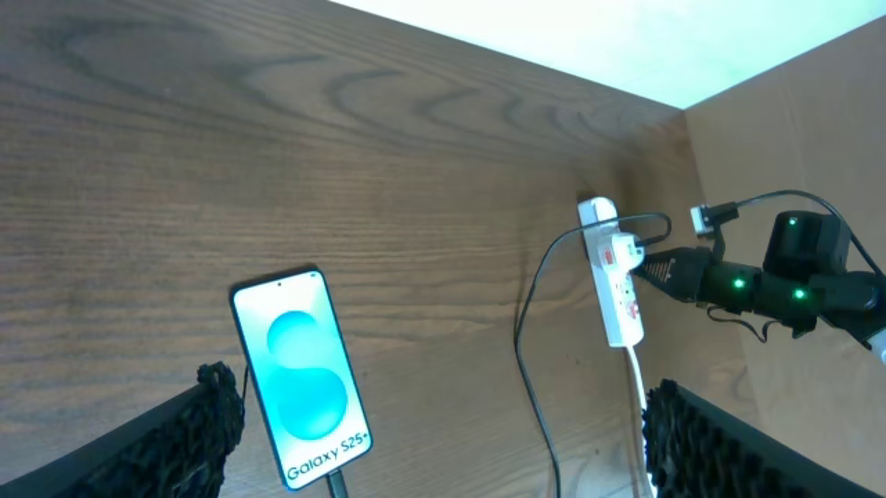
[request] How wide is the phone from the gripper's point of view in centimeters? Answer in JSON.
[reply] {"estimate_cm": 7.3}
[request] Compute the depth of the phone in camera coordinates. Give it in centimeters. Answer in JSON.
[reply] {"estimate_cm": 35.2}
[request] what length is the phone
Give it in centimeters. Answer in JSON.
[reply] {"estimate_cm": 16.0}
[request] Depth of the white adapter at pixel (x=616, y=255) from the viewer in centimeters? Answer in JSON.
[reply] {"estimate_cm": 57.4}
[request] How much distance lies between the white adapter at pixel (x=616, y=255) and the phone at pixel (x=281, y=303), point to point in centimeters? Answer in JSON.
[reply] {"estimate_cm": 41.3}
